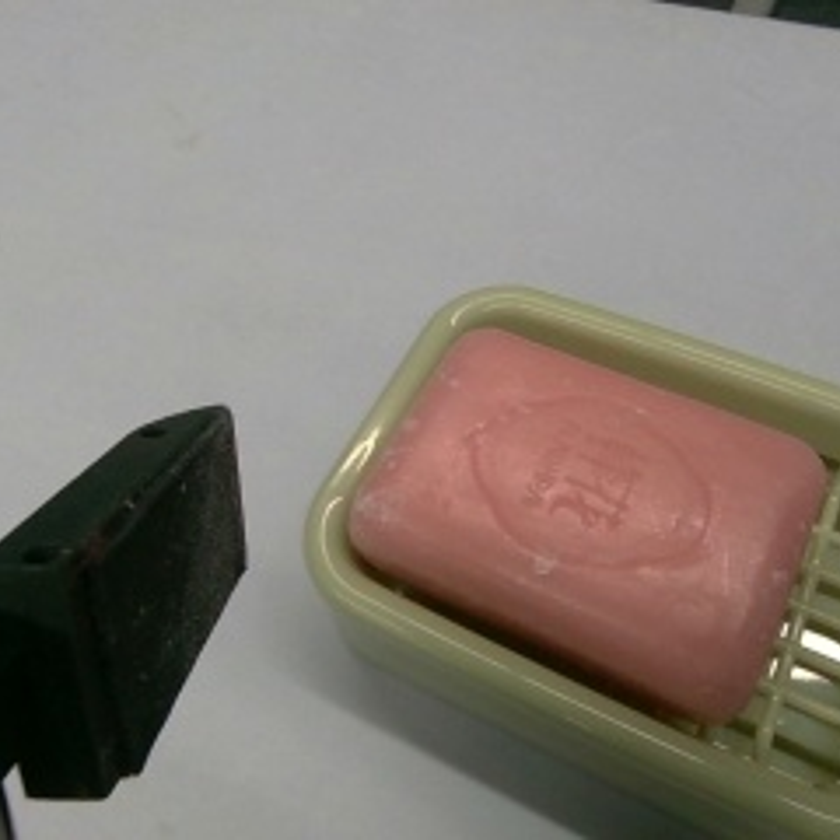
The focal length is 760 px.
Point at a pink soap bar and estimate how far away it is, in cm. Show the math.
Location: (582, 505)
Edges: (391, 443), (786, 595)
Span in the image = √((786 − 391)² + (595 − 443)²) = 423 px
Physical span ≈ 7.5 cm
Depth = focal length × physical span / span in the image = 760 × 7.5 / 423 = 13.5 cm
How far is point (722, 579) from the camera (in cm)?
12.7
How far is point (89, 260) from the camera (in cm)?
23.9
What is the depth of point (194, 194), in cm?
25.1
